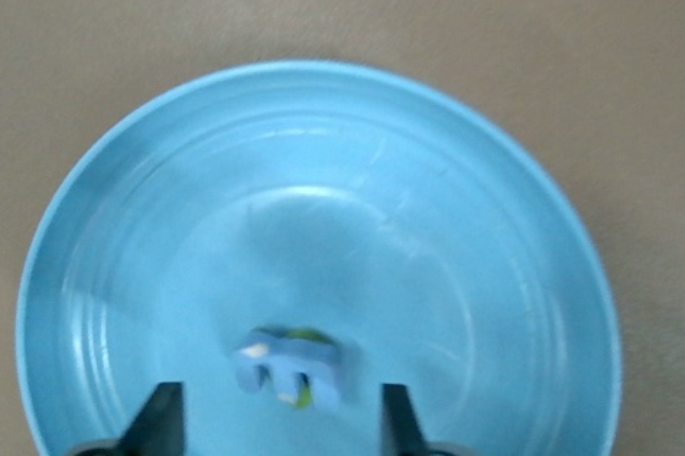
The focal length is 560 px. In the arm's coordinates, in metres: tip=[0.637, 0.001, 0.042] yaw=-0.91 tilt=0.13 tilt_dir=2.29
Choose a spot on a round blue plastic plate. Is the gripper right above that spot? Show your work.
Round blue plastic plate: pixel (334, 198)
Spot straight below the gripper: (296, 390)
Error right in the image ≈ 0.013 m
Error up in the image ≈ 0.067 m
Image right, in the arm's axes = (cos(yaw), sin(yaw)) = (cos(-0.91), sin(-0.91)) = (0.614, -0.790)
Image up, in the arm's axes = (-sin(yaw), cos(yaw)) = (0.790, 0.614)
Move = error right × image right + error up × image up = 0.013 × (0.614, -0.790) + 0.067 × (0.790, 0.614) = (0.061, 0.031) m
Target = tip + move = (0.637, 0.001) + (0.061, 0.031) = (0.698, 0.032) m
Distance to move = √(0.061² + 0.031²) = 0.068 m
Lined up (within 0.02 m)? 0.068 ≥ 0.02, so no
